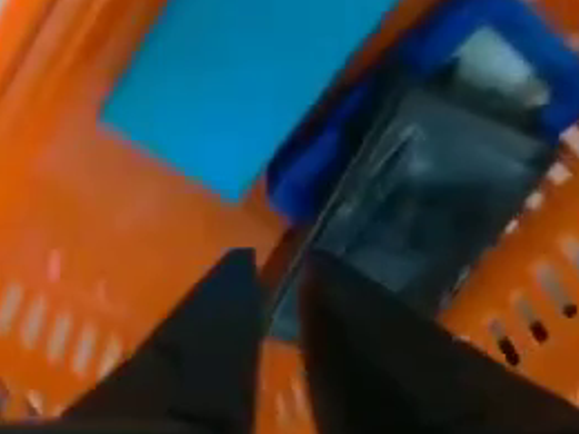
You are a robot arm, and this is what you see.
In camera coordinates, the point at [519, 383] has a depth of 3 in.
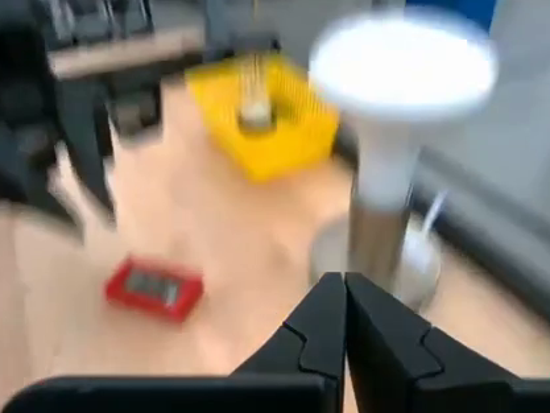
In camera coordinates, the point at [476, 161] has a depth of 75 in.
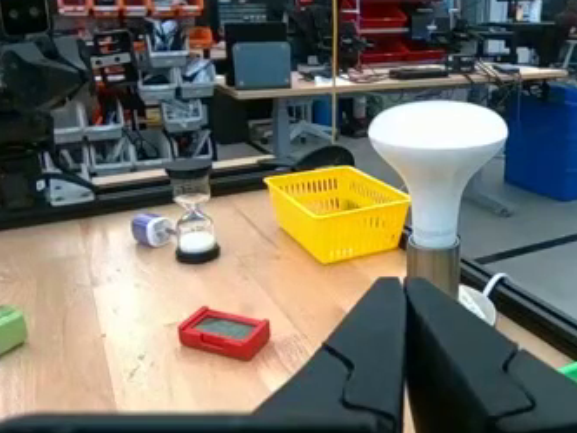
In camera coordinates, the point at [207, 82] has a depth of 89 in.
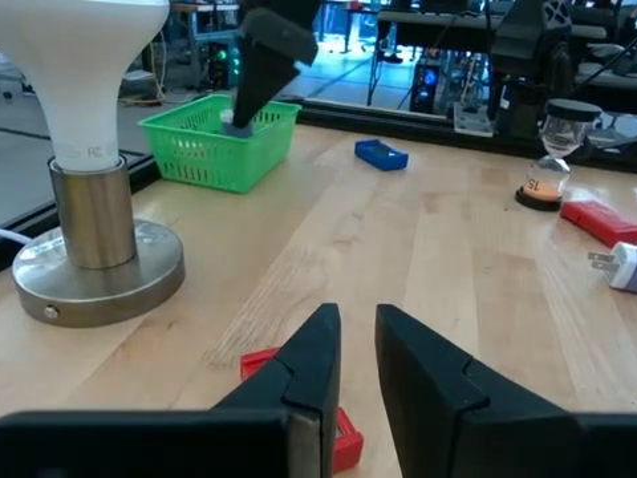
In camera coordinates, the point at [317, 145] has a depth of 22 in.
